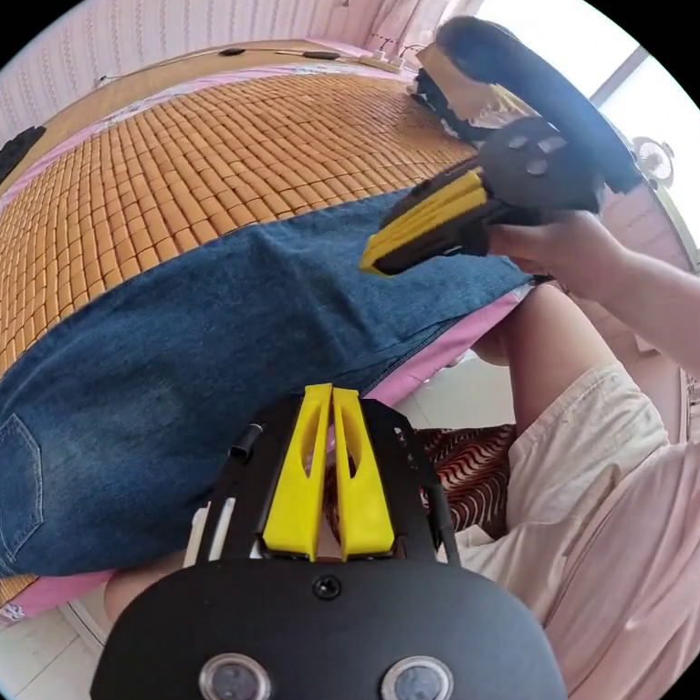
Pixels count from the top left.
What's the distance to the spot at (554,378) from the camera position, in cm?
37.0cm
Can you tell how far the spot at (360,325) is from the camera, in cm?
34.8cm
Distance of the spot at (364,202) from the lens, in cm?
42.8cm
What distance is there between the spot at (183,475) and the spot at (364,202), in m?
0.498m
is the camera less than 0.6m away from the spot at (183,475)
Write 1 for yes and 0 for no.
1
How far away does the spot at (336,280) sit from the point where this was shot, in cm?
35.9cm
